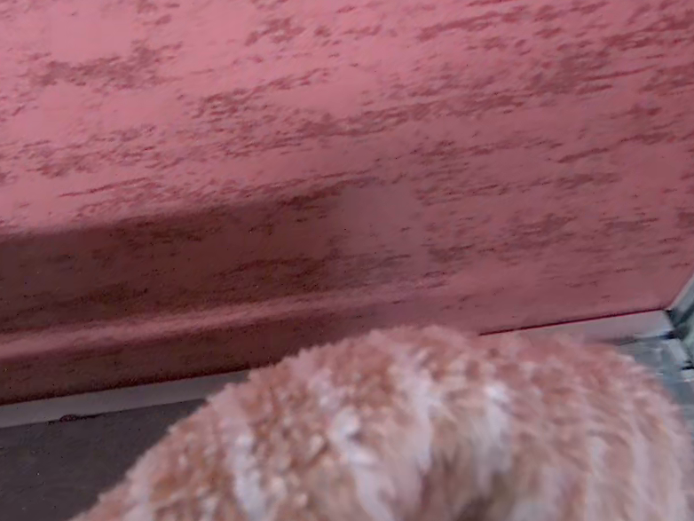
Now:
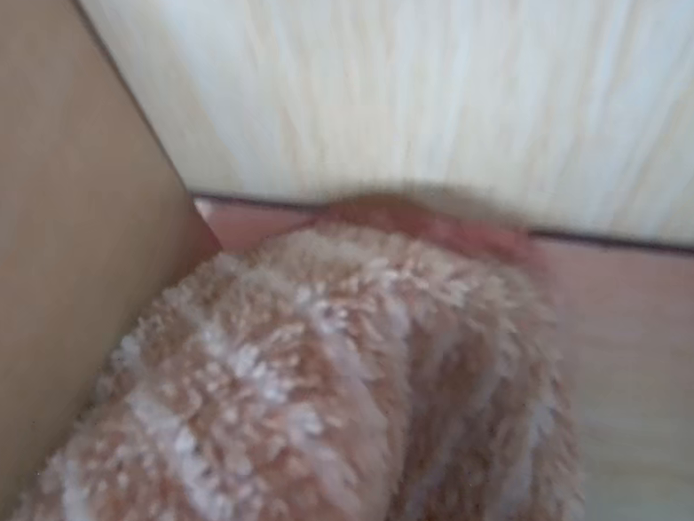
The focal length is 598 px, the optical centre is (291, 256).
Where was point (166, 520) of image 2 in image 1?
moved
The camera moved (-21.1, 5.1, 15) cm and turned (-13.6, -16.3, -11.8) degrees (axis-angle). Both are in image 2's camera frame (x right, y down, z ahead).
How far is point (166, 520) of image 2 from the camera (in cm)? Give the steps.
Match in image 1: it moved, so can't triangulate
Estimated depth ≈ 6.7 cm
